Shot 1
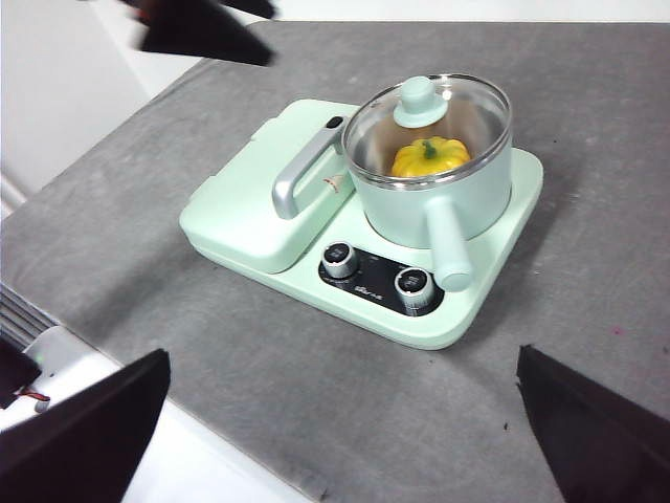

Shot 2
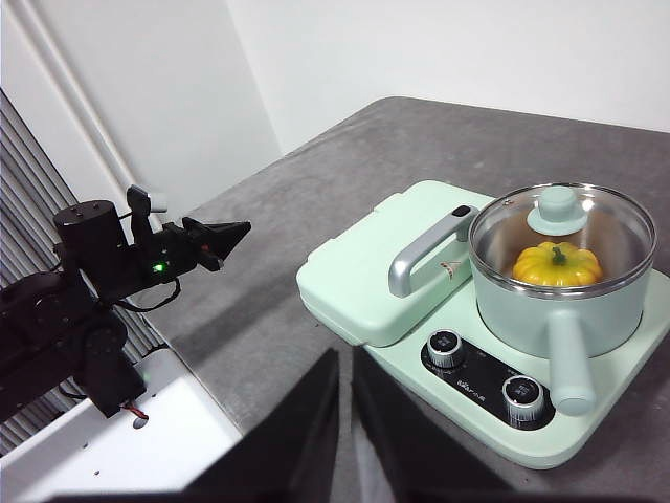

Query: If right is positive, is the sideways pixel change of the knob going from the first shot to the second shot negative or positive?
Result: Positive.
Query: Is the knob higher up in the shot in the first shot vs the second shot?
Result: Yes.
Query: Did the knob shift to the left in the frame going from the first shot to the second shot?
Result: No.
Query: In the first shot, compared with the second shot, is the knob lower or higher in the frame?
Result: Higher.
